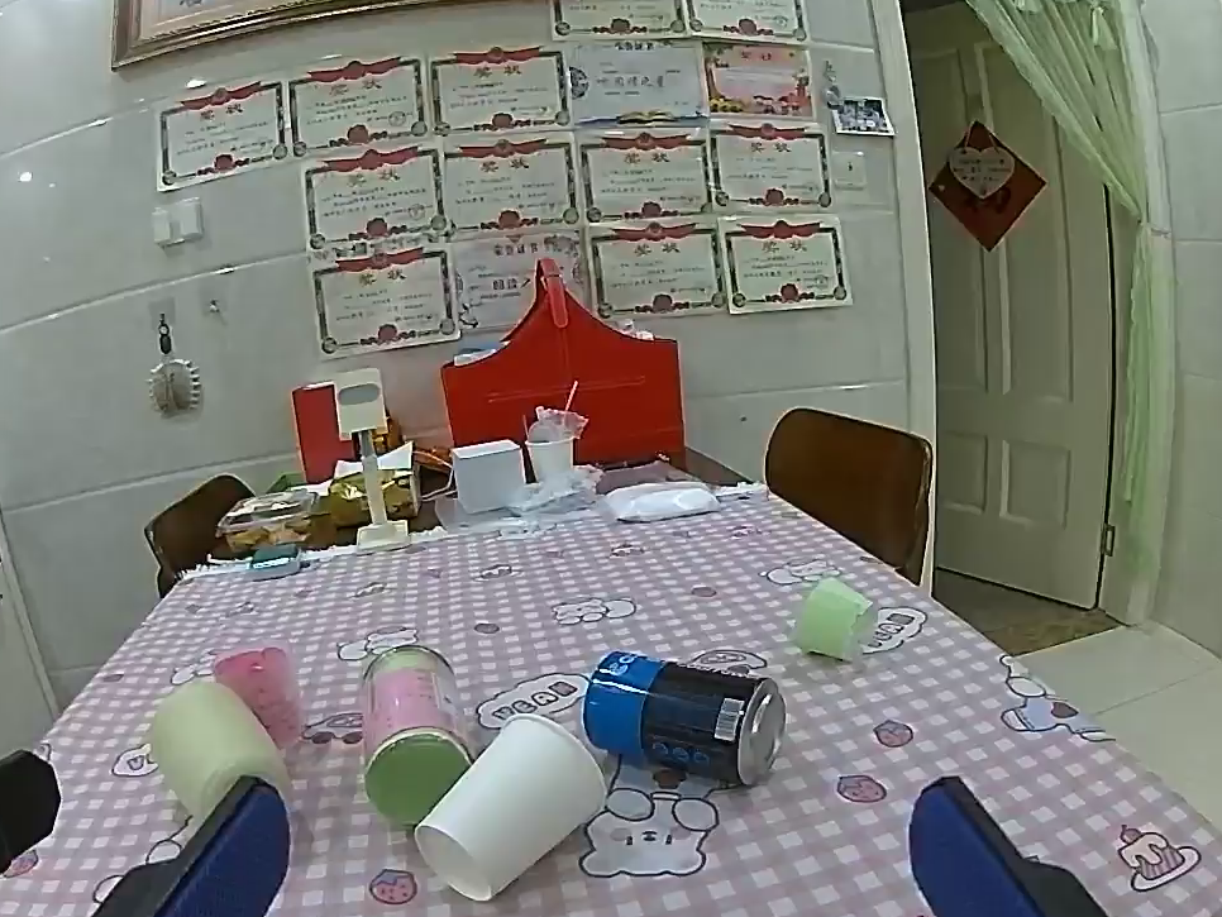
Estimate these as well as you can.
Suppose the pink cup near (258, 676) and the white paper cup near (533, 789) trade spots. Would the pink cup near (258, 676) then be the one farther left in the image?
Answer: no
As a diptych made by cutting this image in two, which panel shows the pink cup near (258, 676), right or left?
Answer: left
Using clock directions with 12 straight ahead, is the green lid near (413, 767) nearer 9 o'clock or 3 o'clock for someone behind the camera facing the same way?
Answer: 9 o'clock
